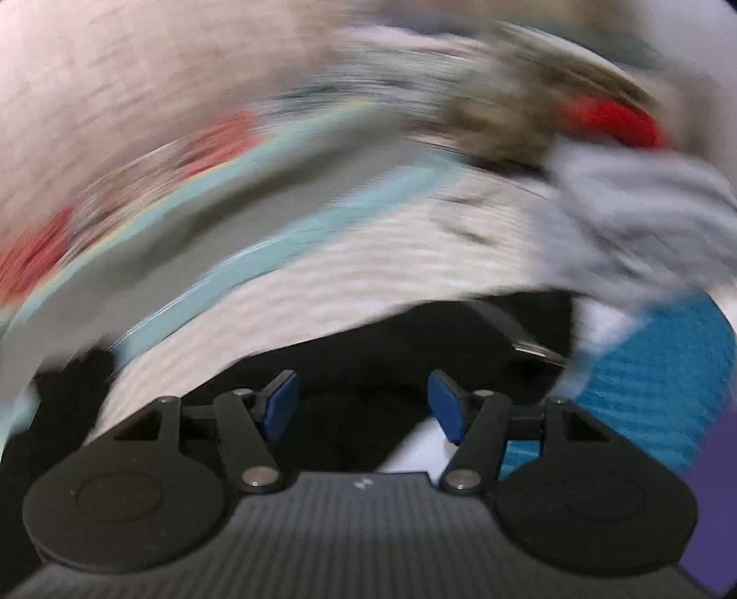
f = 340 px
Question: What's the depth to the grey folded garment at (645, 221)?
A) 17.0 in B) 8.5 in C) 2.2 in D) 4.3 in
Answer: B) 8.5 in

Question: Which sits in front relative to the camera, the point at (412, 259) or the point at (311, 89)?
A) the point at (412, 259) B) the point at (311, 89)
Answer: A) the point at (412, 259)

Question: what is distance of the point at (101, 187) to the camera
A) 17.8 in B) 29.9 in
Answer: B) 29.9 in

Question: Let me know how far beyond the point at (530, 421) the point at (169, 279) sits along the viewing direction.
A) 34.5 in B) 17.5 in
Answer: B) 17.5 in

Question: The point at (141, 342) is how far from the camera?
A) 34.0 in B) 17.2 in
Answer: B) 17.2 in

